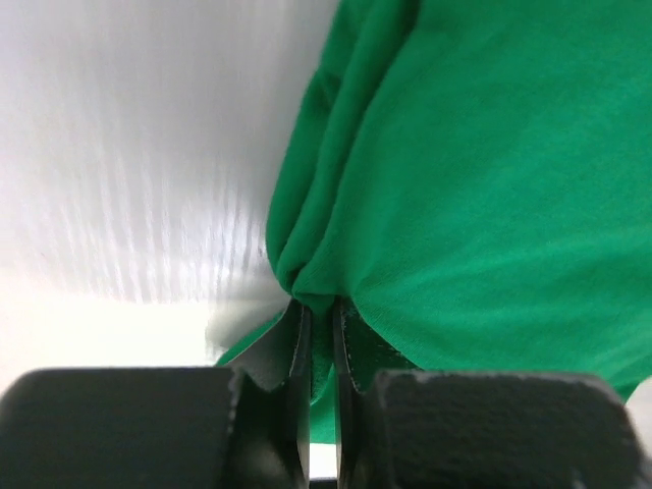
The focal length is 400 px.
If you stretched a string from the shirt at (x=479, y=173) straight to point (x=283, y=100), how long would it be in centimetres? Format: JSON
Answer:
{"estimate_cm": 5.7}
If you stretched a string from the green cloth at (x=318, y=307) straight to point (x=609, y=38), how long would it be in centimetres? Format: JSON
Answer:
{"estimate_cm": 10.1}
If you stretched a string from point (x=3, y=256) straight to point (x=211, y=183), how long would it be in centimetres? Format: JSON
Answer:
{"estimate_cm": 7.3}
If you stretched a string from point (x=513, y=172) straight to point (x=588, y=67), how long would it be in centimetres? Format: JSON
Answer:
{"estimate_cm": 3.0}
